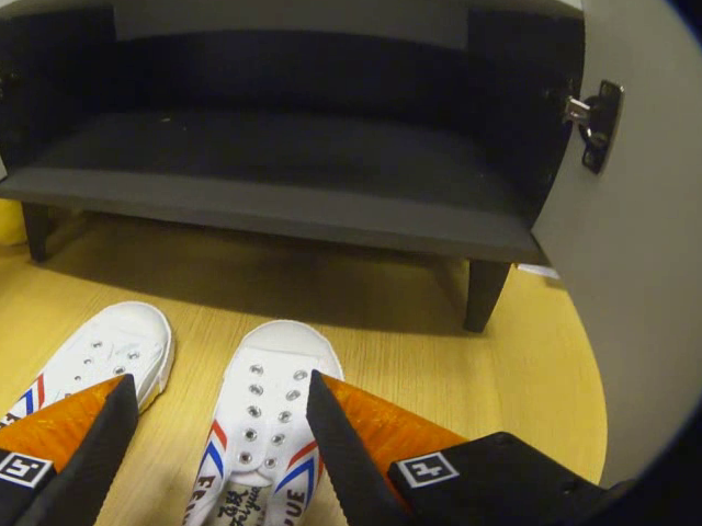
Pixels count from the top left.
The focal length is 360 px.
<question>The shoe cabinet seen at (x=267, y=194) or point (x=80, y=446): which one is nearer the camera?</question>
<answer>point (x=80, y=446)</answer>
<question>Need the closer of point (x=364, y=105) and point (x=245, y=442) to the camera.</question>
<answer>point (x=245, y=442)</answer>
<question>Could you tell me how far apart point (x=245, y=442) and point (x=77, y=33) really are?</question>
<answer>about 0.473 metres</answer>
<question>Work out how far point (x=1, y=100) is from the camera's viewpoint.</question>
<answer>about 0.154 metres</answer>
<question>Measure how far the shoe cabinet seen at (x=267, y=194) and point (x=364, y=105) are from each other.</question>
<answer>about 0.257 metres</answer>
